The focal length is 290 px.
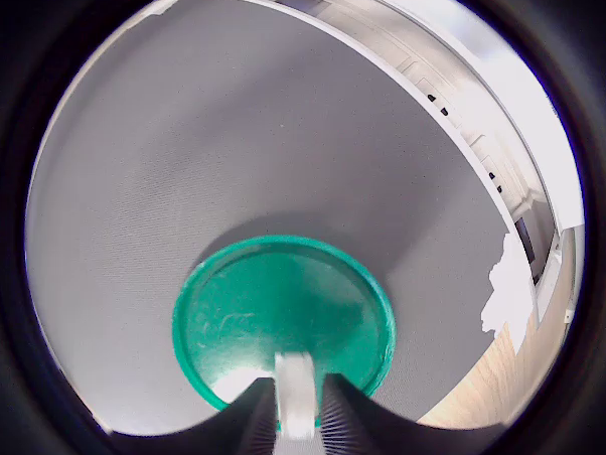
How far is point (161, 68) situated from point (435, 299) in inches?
6.57

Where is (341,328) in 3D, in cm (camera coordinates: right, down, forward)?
(1.4, 3.6, 9.6)

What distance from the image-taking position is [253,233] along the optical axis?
0.319 feet

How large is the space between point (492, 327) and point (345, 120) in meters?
0.126

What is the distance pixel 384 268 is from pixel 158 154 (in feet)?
0.322

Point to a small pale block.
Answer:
(295, 392)

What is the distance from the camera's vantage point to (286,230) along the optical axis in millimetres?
98

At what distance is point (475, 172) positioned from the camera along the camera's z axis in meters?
0.103

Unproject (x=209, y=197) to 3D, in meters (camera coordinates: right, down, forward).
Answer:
(-0.033, -0.011, 0.097)

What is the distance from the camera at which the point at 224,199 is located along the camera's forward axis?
9.7cm

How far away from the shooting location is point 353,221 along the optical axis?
0.099 meters

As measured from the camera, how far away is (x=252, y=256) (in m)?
0.095

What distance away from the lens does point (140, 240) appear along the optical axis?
95 millimetres

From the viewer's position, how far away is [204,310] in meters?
0.094
